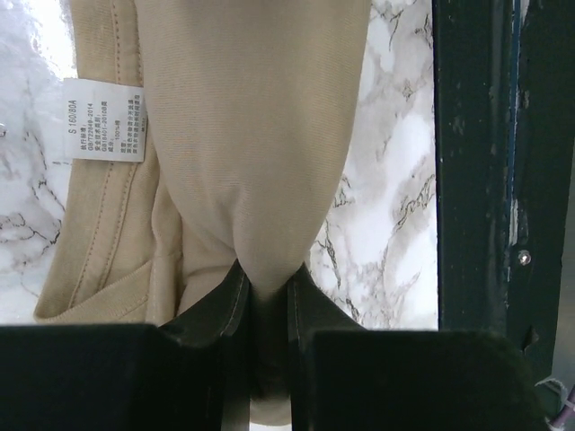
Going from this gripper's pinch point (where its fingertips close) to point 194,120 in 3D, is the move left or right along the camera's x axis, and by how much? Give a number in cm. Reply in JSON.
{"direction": "left", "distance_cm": 2.5}

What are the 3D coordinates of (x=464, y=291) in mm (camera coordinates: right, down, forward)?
(128, 52, 256)

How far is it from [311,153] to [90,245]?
0.104 m

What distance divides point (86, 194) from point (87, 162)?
0.043 ft

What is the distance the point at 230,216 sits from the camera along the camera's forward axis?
11.8 cm

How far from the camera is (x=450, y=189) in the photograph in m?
0.230

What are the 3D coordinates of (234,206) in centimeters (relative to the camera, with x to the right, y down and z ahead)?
(-1.8, -0.4, 11.5)

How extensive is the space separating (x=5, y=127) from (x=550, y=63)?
0.308m

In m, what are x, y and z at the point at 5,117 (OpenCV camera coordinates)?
(-0.111, -0.040, 0.136)

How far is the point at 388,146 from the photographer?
0.204 metres

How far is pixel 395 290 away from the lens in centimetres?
23.2

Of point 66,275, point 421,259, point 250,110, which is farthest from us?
point 421,259

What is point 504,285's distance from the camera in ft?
0.884

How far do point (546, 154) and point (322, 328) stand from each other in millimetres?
261

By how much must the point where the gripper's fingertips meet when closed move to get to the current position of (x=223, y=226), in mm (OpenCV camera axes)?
(-17, -16, -26)

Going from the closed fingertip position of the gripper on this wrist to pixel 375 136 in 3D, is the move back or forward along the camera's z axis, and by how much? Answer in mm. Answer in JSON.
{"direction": "forward", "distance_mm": 50}

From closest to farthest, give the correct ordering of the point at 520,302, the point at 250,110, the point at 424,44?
the point at 250,110 → the point at 424,44 → the point at 520,302

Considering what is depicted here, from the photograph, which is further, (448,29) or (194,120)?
(448,29)

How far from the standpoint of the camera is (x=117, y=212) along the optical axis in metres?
0.149

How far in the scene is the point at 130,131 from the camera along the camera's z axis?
0.473ft

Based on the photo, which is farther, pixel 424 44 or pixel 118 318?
pixel 424 44

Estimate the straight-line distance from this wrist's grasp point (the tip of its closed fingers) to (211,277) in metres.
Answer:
0.028

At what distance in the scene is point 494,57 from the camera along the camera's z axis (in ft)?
0.711

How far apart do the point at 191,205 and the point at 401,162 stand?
0.134 metres

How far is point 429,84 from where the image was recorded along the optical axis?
20.4 centimetres

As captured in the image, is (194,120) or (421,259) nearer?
(194,120)

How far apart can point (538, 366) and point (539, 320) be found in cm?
5.1
